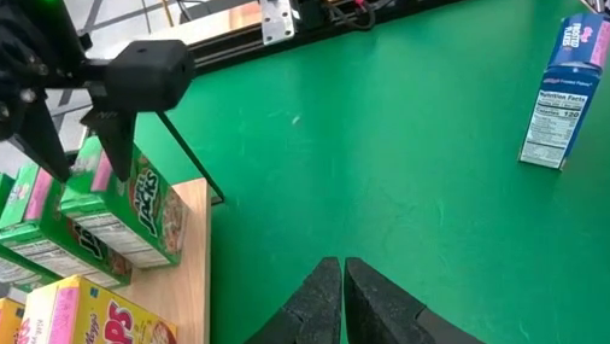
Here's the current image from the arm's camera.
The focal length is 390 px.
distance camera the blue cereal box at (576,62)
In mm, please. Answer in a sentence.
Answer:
In camera coordinates, the blue cereal box at (576,62) has a depth of 308mm.
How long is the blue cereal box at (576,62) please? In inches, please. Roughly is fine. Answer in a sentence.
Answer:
The longest visible dimension of the blue cereal box at (576,62) is 5in.
